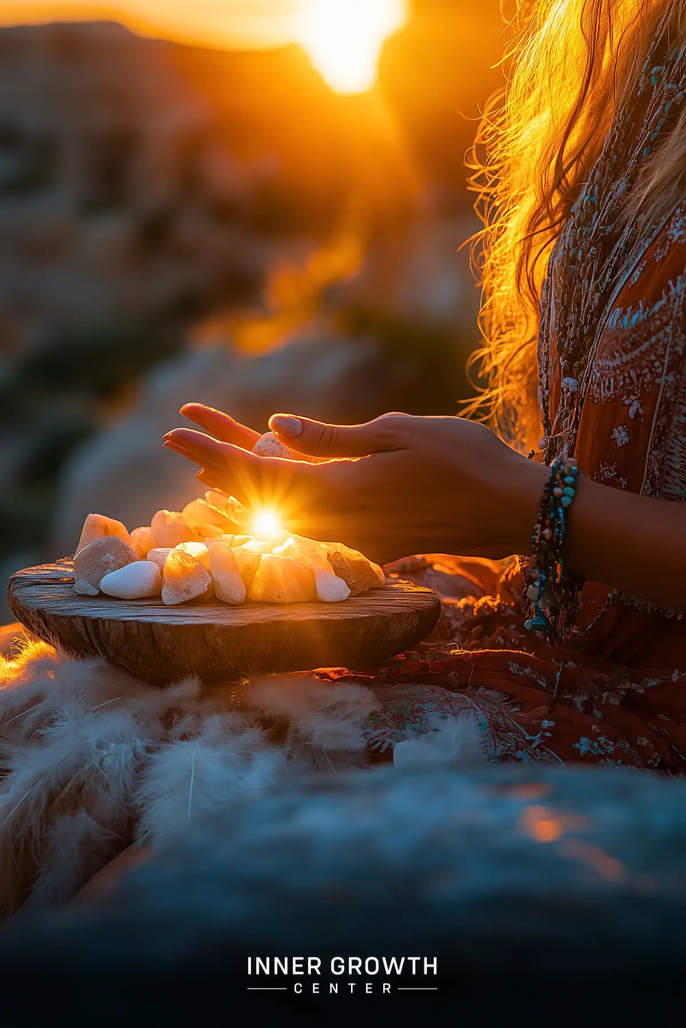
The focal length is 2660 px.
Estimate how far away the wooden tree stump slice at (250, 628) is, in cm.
130.1
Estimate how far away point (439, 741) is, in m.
1.271
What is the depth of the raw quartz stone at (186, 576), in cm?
133.5
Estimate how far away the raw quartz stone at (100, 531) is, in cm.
142.4
